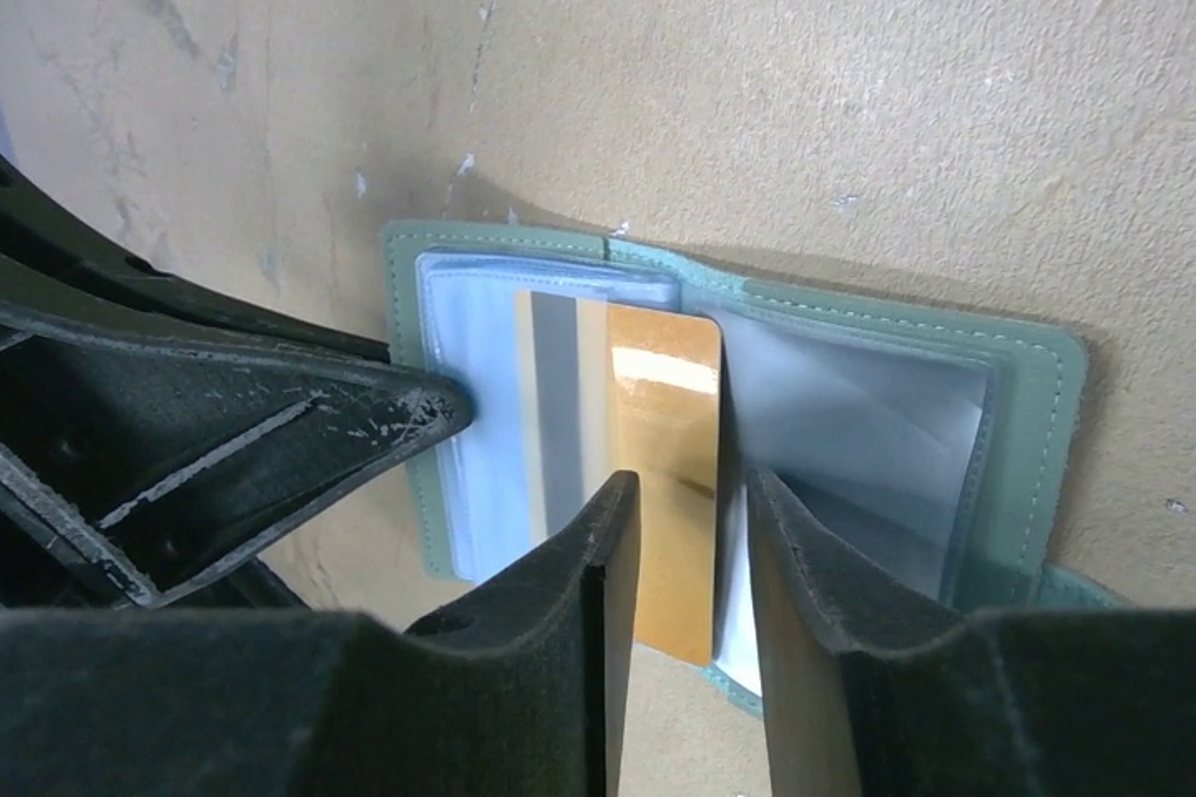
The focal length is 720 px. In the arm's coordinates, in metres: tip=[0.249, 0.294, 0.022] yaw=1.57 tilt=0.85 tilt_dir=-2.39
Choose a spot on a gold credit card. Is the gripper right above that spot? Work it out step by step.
Gold credit card: pixel (665, 415)
Where the gripper would land: (702, 479)
Offset right in the image ≈ -0.009 m
Offset up in the image ≈ 0.013 m
Image right, in the arm's axes = (cos(yaw), sin(yaw)) = (cos(1.57), sin(1.57)) = (0.001, 1.000)
Image up, in the arm's axes = (-sin(yaw), cos(yaw)) = (-1.000, 0.001)
Move = offset right × image right + offset up × image up = -0.009 × (0.001, 1.000) + 0.013 × (-1.000, 0.001) = (-0.013, -0.009) m
New position = tip + move = (0.249, 0.294) + (-0.013, -0.009) = (0.236, 0.285) m
Length of the move = √((-0.013)² + (-0.009)²) = 0.016 m
Lined up (within 0.02 m)? 0.016 < 0.02, so yes
